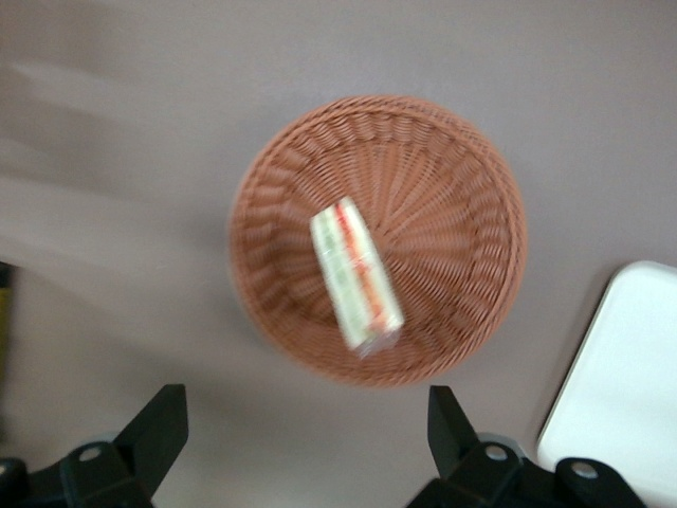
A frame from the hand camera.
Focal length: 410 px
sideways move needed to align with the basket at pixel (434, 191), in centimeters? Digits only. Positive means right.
+11.1

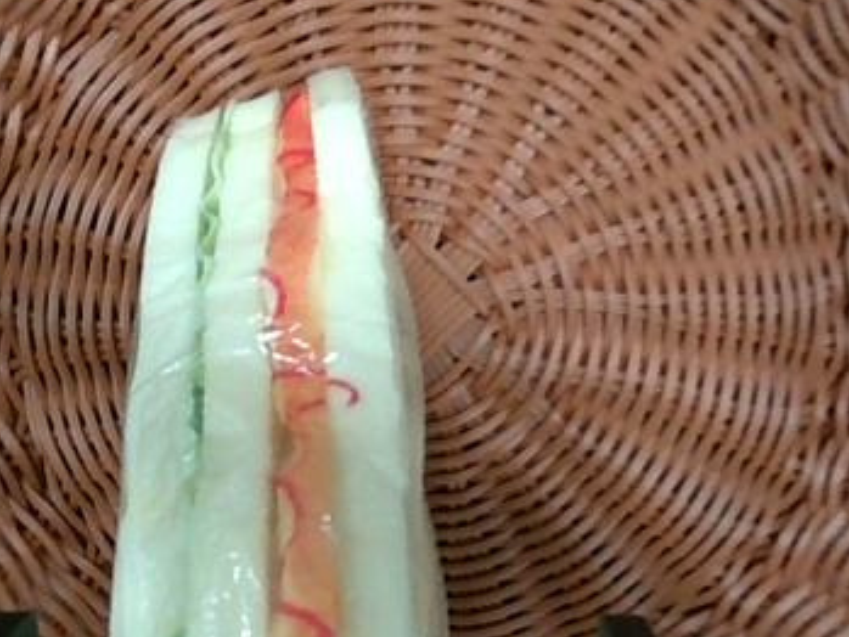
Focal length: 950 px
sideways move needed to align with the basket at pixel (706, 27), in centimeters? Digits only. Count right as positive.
+8.8

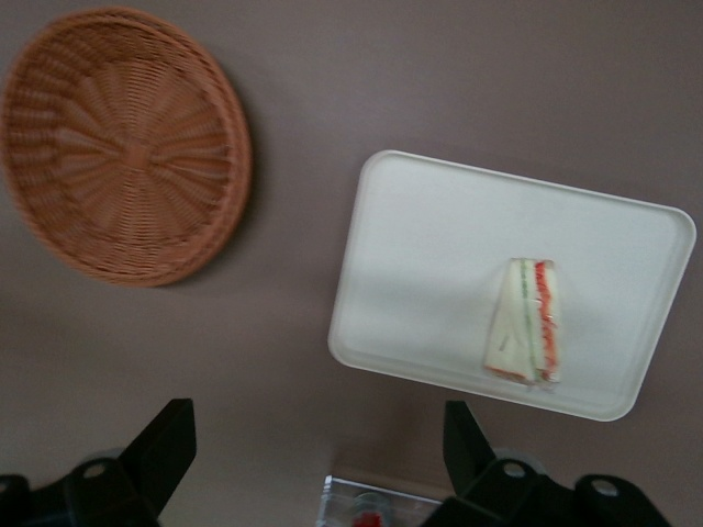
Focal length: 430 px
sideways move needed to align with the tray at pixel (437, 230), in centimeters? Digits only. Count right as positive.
+11.1

